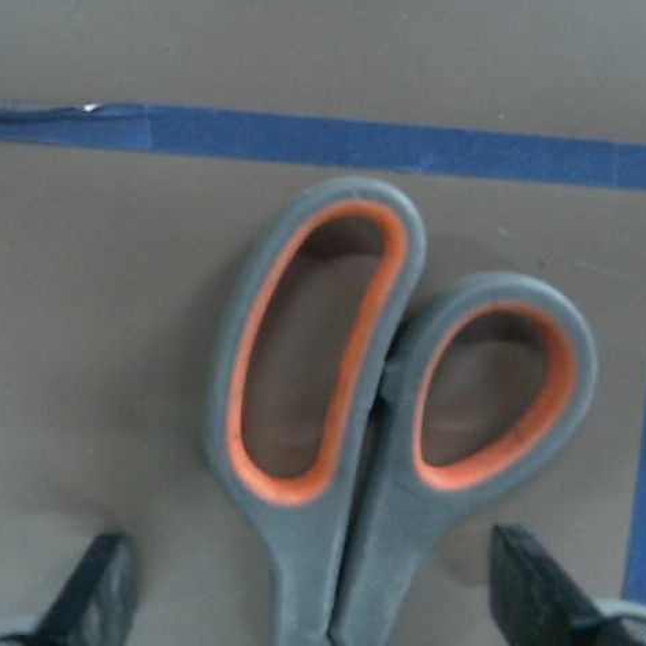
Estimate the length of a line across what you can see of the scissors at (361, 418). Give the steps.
Actual size ≈ 7.2 cm
Edges: (230, 300), (468, 513)
Size in pixels = sqrt((468 - 230)^2 + (513 - 300)^2) = 319 px
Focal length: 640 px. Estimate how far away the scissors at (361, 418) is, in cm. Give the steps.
Depth = focal length * actual size / size in pixels = 640 * 7.2 / 319 = 14.4 cm
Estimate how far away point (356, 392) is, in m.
0.14
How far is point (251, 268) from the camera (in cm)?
13.6
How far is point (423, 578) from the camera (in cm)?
14.6
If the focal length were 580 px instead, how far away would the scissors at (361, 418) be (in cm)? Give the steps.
Depth = focal length * actual size / size in pixels = 580 * 7.2 / 319 = 13.1 cm
